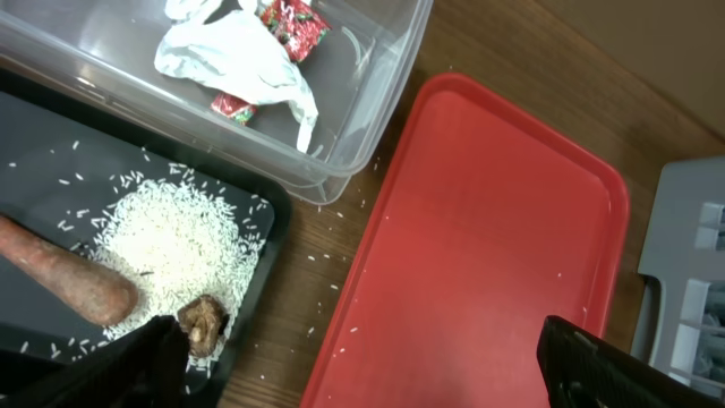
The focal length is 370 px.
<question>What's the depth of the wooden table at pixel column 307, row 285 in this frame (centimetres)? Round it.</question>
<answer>about 32 cm</answer>
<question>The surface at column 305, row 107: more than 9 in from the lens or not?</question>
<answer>yes</answer>
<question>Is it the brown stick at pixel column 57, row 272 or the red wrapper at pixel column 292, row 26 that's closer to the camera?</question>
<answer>the brown stick</answer>
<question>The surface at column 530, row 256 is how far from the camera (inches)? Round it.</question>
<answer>about 16 in</answer>
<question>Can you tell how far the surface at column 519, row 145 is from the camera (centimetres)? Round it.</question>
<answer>about 41 cm</answer>
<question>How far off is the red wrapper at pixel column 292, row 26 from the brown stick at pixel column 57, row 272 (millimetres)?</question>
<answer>about 254 mm</answer>
